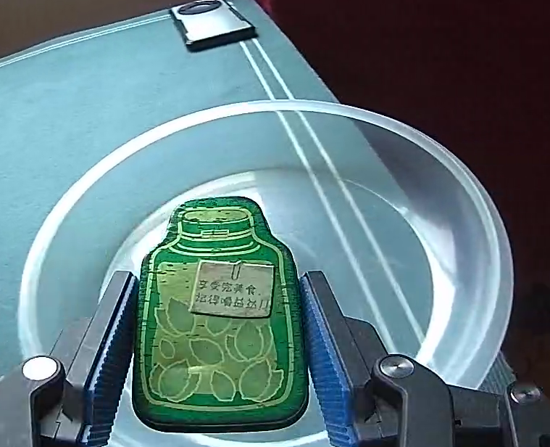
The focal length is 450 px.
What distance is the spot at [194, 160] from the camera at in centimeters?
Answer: 27.4 cm.
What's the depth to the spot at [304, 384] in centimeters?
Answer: 10.1 cm.
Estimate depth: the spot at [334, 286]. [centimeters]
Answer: 21.5 cm.
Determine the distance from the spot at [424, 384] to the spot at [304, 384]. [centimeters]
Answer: 3.2 cm.
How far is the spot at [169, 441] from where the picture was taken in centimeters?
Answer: 16.0 cm.
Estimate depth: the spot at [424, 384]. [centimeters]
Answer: 7.7 cm.
